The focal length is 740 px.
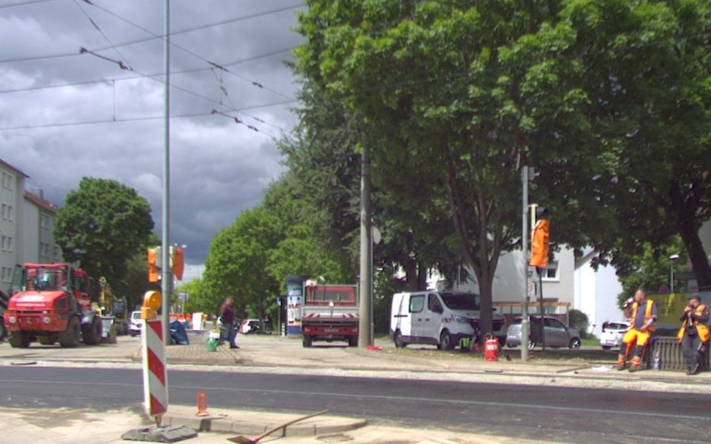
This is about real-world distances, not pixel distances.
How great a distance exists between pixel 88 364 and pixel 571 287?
41.1 metres

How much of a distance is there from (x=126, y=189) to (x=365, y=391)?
70.4m

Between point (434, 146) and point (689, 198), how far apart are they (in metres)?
15.2

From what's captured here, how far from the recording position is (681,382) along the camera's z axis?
1203 cm

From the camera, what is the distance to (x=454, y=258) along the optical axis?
80.0 feet

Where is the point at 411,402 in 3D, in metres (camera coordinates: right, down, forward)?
(0.79, 2.46, 10.24)

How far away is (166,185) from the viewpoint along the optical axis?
23293mm

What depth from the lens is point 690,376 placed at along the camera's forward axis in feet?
41.1

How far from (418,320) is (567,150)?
909cm

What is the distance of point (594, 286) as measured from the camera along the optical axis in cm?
6310

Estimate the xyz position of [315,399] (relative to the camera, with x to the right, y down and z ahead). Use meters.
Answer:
(-0.57, 2.51, 10.67)

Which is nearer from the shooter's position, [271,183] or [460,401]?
[460,401]

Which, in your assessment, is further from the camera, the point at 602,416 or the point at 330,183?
the point at 330,183

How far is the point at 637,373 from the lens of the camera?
43.0 feet

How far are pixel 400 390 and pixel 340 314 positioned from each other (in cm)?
1411

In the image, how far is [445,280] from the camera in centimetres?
4519

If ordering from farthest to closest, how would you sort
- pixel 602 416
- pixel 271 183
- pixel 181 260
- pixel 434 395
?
pixel 271 183, pixel 181 260, pixel 434 395, pixel 602 416

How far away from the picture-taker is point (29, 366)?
17.9 m

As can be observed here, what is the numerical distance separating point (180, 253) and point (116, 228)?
53197mm

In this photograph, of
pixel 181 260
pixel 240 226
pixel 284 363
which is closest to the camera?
pixel 284 363

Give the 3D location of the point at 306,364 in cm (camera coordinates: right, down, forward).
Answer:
(-111, 317, 1684)

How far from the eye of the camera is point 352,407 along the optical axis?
9849 millimetres

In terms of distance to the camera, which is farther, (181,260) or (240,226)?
(240,226)
